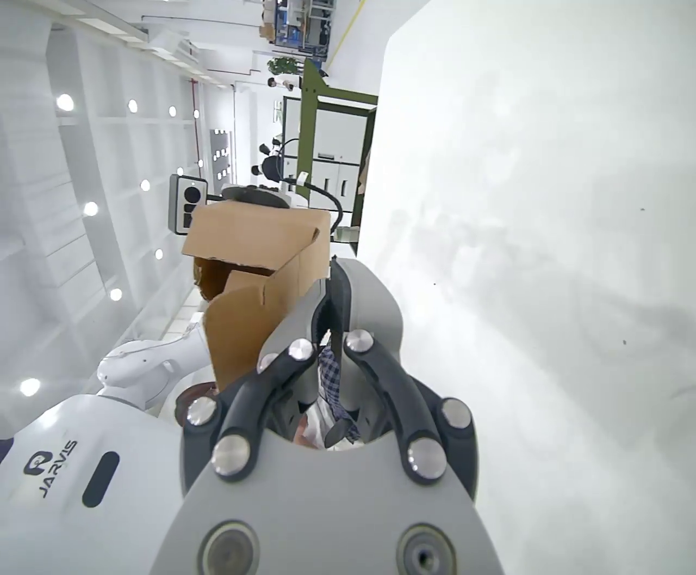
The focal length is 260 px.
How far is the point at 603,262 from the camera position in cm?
14.8

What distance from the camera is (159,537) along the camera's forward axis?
0.30 m

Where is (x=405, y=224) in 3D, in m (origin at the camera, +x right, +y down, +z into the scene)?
(0.120, -0.093, 0.445)

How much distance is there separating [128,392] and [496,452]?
614mm

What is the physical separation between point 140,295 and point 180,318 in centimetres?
96.9

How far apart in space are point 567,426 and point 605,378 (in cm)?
4.9

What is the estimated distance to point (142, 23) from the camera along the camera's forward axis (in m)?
3.76

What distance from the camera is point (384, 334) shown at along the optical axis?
9.2 cm

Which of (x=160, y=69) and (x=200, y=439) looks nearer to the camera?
(x=200, y=439)

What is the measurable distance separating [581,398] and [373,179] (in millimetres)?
550

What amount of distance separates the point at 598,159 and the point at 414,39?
40.0 centimetres

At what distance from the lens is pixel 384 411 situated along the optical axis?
0.07m

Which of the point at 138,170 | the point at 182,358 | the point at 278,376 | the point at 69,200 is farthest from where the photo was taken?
the point at 138,170

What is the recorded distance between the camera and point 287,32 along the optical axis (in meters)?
4.14

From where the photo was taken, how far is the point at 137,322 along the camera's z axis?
496.2 cm

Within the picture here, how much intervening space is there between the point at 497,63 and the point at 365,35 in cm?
313.5

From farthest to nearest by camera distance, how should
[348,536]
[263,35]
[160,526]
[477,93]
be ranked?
1. [263,35]
2. [160,526]
3. [477,93]
4. [348,536]

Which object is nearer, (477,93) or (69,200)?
(477,93)

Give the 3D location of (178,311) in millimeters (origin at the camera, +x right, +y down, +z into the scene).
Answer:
(-3608, 761, 5903)

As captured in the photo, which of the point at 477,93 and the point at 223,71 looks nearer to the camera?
the point at 477,93

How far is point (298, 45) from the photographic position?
13.918 ft

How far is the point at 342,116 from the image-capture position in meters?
1.06

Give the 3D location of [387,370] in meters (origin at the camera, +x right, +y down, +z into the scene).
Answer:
(0.015, 0.027, 0.076)
